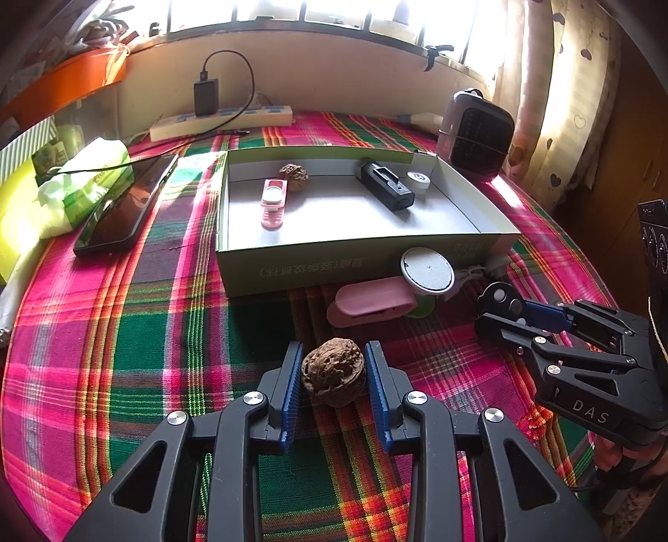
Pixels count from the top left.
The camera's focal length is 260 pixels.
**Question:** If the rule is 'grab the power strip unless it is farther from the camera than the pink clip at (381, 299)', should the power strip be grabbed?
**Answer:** No

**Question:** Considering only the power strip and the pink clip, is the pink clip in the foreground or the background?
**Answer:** The foreground

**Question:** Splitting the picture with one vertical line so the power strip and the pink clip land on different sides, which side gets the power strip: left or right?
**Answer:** Left

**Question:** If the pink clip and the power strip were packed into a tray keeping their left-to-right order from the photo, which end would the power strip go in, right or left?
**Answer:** Left

